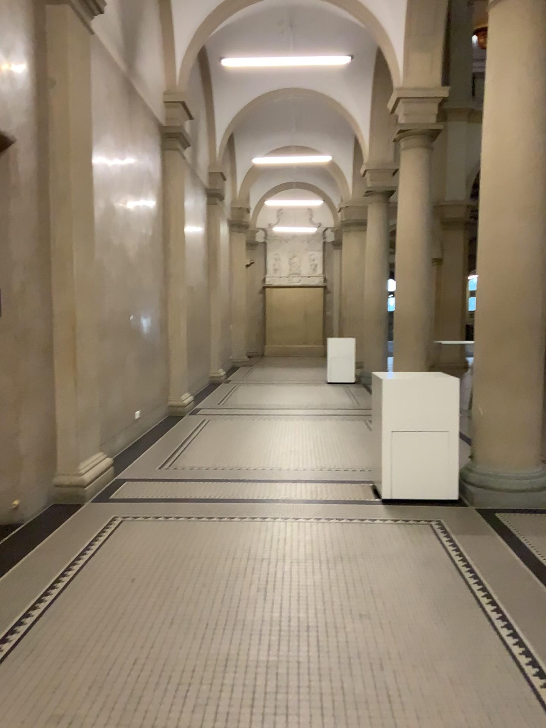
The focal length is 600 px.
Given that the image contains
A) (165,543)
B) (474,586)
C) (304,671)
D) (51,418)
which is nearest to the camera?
(304,671)

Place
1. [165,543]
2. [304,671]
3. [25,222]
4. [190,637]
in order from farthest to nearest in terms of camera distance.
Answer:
[25,222], [165,543], [190,637], [304,671]

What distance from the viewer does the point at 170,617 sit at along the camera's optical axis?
9.82 feet

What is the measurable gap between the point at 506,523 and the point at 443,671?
1982 millimetres

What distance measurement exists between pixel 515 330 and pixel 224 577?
9.60 ft

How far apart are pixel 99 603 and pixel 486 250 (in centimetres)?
372

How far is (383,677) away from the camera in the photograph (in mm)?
2496

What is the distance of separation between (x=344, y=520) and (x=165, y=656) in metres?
2.00

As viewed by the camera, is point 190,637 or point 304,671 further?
point 190,637

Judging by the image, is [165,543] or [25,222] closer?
[165,543]

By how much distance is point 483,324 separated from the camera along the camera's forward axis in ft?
15.9

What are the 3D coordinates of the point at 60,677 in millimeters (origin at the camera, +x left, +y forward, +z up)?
(888, 2504, -1305)

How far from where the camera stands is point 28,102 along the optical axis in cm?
428

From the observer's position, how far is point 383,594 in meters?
3.23

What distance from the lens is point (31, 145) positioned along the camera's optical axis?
4.39 m

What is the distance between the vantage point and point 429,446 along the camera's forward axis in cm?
482

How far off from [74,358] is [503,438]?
351 cm

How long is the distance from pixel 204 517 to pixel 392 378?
1818mm

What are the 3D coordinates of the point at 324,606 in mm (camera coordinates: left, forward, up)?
(-257, 3105, -1253)

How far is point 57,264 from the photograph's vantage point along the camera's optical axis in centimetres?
489

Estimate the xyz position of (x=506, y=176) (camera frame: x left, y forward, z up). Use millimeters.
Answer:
(-1785, 4648, 1427)

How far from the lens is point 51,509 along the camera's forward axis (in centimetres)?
466

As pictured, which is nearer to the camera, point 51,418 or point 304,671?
point 304,671
